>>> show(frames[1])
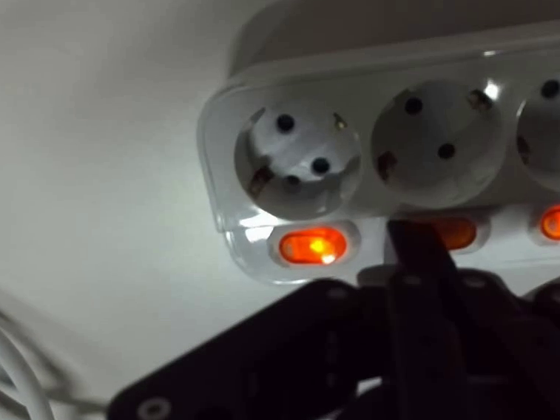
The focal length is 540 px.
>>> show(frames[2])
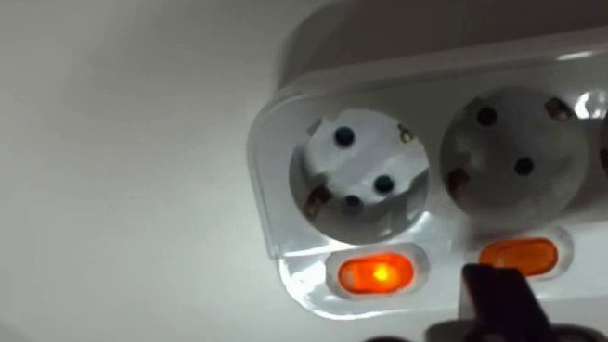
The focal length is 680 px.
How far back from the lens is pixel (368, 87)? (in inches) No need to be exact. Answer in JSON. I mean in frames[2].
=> {"value_in": 7}
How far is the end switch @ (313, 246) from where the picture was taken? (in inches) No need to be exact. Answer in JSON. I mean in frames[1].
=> {"value_in": 7}
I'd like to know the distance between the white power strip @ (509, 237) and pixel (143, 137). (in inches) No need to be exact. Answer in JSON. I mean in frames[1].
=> {"value_in": 5}
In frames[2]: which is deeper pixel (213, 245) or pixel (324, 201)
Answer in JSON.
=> {"value": "pixel (213, 245)"}
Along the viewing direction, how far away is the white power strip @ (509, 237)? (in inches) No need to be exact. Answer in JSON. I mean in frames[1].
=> {"value_in": 7}
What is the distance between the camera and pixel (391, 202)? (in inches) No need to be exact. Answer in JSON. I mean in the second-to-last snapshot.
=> {"value_in": 7}
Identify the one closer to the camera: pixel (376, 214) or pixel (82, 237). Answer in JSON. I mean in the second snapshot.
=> {"value": "pixel (376, 214)"}
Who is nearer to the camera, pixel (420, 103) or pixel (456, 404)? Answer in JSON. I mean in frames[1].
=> {"value": "pixel (456, 404)"}
